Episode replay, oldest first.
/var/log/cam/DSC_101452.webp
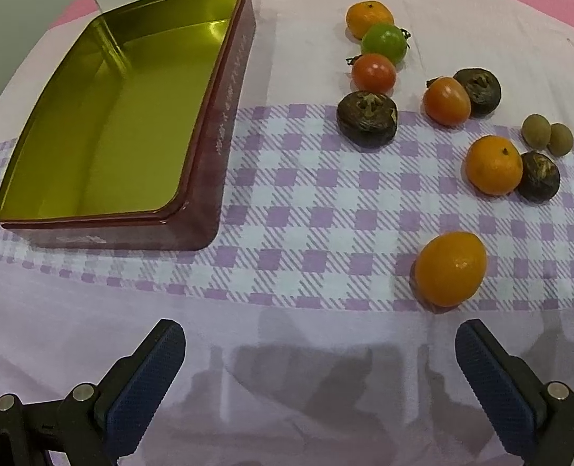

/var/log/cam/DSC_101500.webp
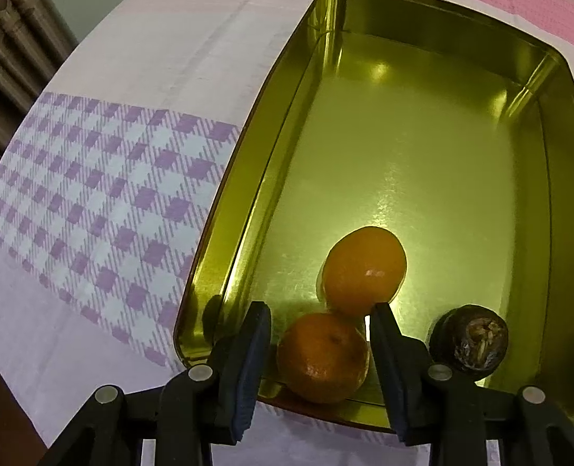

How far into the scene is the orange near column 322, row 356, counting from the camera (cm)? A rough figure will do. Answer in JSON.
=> {"value_cm": 12}
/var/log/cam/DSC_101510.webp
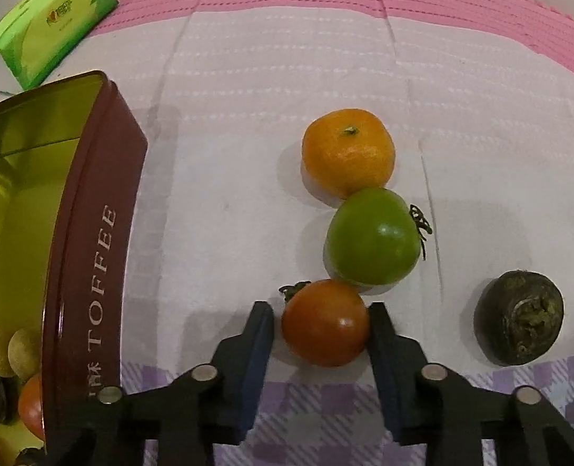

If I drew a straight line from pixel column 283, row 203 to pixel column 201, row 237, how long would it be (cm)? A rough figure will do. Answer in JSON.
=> {"value_cm": 4}
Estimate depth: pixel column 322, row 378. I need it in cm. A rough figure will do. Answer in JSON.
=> {"value_cm": 12}
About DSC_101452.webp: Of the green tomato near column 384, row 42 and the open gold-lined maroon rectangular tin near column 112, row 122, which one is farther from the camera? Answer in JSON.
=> {"value": "open gold-lined maroon rectangular tin"}
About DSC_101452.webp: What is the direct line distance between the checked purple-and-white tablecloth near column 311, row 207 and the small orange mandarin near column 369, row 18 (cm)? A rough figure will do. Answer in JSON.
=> {"value_cm": 17}
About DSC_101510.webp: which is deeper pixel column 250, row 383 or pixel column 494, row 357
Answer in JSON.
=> {"value": "pixel column 494, row 357"}
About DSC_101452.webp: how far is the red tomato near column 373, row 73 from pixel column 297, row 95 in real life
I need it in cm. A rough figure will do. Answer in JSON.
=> {"value_cm": 6}
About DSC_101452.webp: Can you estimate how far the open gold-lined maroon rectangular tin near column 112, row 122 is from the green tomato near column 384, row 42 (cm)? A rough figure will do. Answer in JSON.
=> {"value_cm": 23}
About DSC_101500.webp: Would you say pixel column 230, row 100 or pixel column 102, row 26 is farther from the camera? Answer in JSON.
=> {"value": "pixel column 102, row 26"}
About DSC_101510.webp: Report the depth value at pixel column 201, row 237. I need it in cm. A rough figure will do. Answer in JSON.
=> {"value_cm": 14}
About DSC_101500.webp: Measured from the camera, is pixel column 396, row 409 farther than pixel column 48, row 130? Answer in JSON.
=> {"value": false}
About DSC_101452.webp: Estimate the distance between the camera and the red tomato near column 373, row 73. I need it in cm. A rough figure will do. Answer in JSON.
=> {"value_cm": 20}
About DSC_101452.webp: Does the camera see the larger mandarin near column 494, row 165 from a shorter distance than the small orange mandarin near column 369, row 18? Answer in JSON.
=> {"value": true}
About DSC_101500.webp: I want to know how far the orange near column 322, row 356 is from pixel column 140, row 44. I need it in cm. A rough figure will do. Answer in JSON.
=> {"value_cm": 28}
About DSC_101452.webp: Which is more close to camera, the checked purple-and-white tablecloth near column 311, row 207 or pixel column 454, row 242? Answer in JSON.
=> {"value": "pixel column 454, row 242"}
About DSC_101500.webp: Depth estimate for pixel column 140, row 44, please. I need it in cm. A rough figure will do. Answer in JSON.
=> {"value_cm": 23}
